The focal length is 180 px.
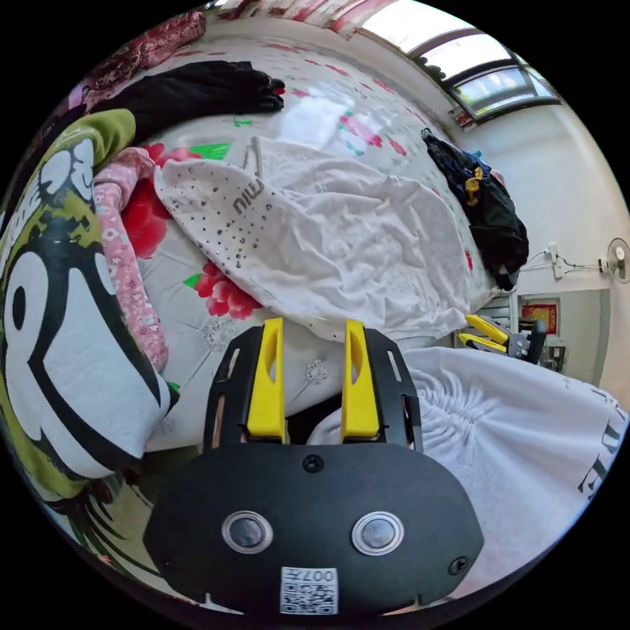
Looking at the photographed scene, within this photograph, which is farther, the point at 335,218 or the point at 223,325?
the point at 335,218

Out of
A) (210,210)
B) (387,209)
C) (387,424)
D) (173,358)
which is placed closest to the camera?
(387,424)

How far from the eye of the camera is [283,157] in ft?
0.884

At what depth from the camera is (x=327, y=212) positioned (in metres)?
0.299

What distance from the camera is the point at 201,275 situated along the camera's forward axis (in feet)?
0.688

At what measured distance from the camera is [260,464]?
4.4 centimetres

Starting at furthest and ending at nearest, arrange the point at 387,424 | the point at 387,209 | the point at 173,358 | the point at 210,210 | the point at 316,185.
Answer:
the point at 387,209 > the point at 316,185 > the point at 210,210 > the point at 173,358 > the point at 387,424

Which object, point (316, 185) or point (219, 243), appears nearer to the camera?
point (219, 243)

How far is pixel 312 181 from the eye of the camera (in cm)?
29.4

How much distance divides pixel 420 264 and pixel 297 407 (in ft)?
1.367

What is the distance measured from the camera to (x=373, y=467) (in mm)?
44

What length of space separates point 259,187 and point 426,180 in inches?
28.12

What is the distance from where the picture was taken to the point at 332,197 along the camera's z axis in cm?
30.3

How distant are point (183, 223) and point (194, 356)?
182 millimetres

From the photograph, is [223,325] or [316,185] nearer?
[223,325]

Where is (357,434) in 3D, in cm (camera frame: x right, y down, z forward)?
(1.5, 4.4, 6.2)

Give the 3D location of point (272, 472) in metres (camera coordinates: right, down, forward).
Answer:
(-0.014, 0.045, 0.043)

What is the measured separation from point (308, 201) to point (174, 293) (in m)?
0.253

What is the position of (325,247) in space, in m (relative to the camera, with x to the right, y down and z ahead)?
(0.012, -0.116, 0.286)

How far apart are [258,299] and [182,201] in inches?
7.62

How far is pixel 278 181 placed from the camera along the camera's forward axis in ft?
0.864

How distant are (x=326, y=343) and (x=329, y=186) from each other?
0.303m

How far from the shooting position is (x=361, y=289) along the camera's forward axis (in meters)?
0.314
